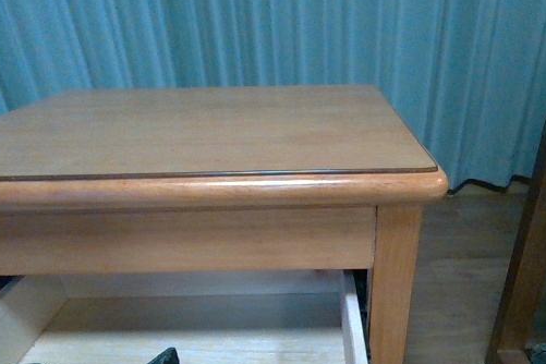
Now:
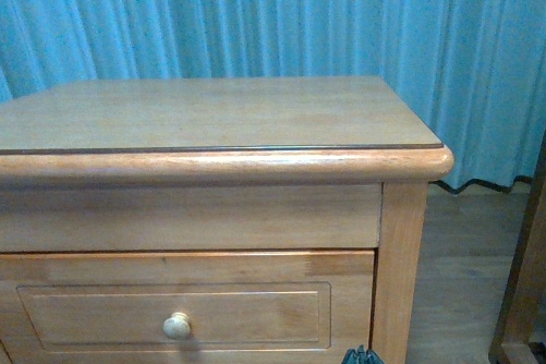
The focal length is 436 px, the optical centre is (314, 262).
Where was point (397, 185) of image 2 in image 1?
[391, 208]
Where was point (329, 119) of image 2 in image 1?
[323, 137]
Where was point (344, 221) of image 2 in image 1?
[339, 243]
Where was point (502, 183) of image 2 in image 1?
[499, 183]
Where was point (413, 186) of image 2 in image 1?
[408, 209]
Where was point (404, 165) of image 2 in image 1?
[399, 189]
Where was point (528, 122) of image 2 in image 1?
[524, 122]
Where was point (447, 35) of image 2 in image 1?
[443, 35]
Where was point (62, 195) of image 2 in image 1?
[53, 220]
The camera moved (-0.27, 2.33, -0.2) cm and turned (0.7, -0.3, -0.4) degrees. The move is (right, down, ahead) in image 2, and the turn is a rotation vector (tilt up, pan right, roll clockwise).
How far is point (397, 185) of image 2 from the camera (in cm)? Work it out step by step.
In image 1: (391, 208)
Lens distortion: small
Without the rotation = (391, 208) rotated by (-0.7, 0.3, 0.4) degrees = (394, 214)
Shift in y = 214 − 185 = 29 px
Pixels from centre = 214 − 262 = -48 px
Depth = (focal length × move down − pixels from centre × move ahead) / shift = (436 × 2.33 − (-48) × (-0.2)) / 29 = (1015.88 − 9.6) / 29 = 1006.28 / 29 = 34.7 cm
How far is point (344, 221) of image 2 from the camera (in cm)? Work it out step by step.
In image 1: (339, 243)
Lens distortion: small
Without the rotation = (339, 243) rotated by (-0.7, 0.3, 0.4) degrees = (341, 249)
Shift in y = 249 − 221 = 28 px
Pixels from centre = 249 − 262 = -13 px
Depth = (focal length × move down − pixels from centre × move ahead) / shift = (436 × 2.33 − (-13) × (-0.2)) / 28 = (1015.88 − 2.6) / 28 = 1013.28 / 28 = 36.2 cm
